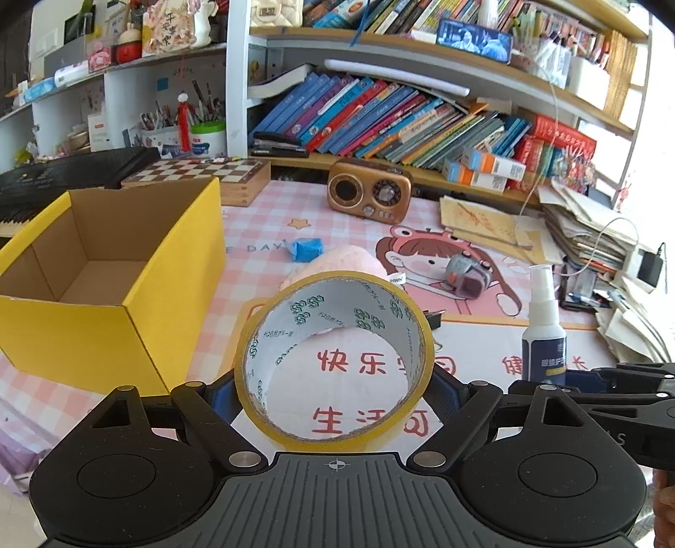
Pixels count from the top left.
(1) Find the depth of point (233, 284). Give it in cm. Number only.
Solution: 35.9
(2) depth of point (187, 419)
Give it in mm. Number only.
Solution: 72
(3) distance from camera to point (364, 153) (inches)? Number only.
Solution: 26.1
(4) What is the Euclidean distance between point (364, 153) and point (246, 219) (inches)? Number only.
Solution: 13.3
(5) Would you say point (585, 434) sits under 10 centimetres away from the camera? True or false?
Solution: True.
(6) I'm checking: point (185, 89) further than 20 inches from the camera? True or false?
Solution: True.
